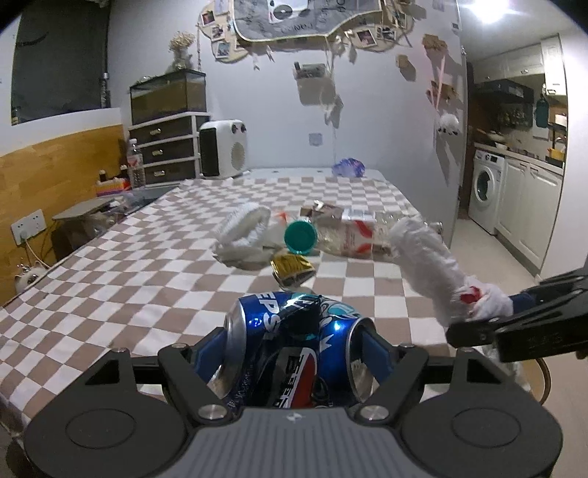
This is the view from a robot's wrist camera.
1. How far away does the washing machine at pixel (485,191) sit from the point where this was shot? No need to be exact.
~93 inches
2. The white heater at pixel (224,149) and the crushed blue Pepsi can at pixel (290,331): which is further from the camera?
the white heater
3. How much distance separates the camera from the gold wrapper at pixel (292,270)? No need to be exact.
~13 inches
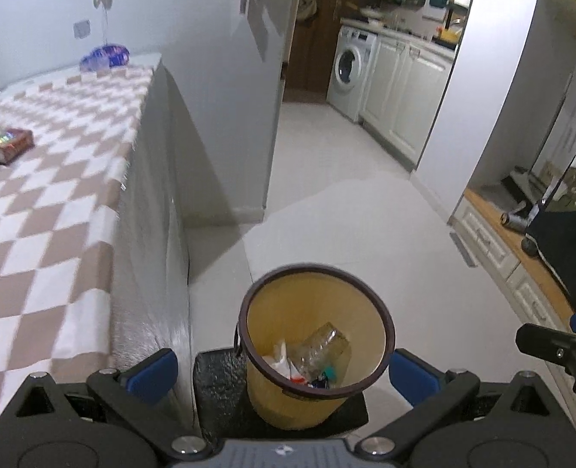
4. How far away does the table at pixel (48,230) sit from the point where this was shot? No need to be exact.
~8 inches
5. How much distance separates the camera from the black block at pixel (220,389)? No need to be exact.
~24 inches
